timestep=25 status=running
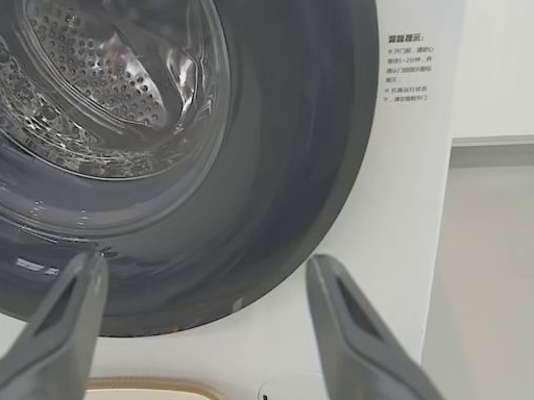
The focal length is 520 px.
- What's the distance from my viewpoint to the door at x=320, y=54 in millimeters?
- about 309 mm
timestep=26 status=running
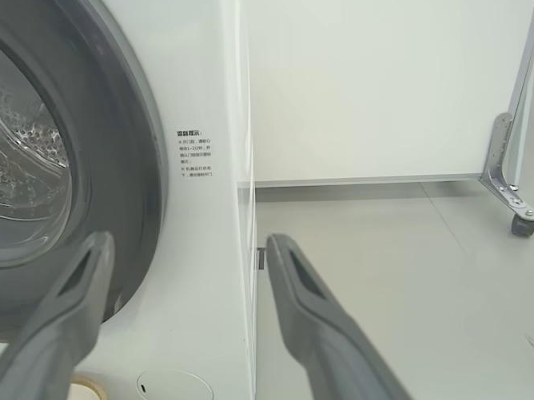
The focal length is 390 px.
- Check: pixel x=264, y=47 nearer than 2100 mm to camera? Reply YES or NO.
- YES
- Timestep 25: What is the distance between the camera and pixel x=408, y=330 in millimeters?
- about 476 mm
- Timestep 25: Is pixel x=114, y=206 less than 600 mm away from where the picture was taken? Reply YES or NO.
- YES
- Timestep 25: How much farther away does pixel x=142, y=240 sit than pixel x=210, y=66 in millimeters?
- about 78 mm
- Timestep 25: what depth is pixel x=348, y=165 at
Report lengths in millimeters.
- about 345 mm
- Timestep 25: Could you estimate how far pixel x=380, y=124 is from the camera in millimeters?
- about 369 mm
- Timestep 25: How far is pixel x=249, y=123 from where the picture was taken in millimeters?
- about 349 mm
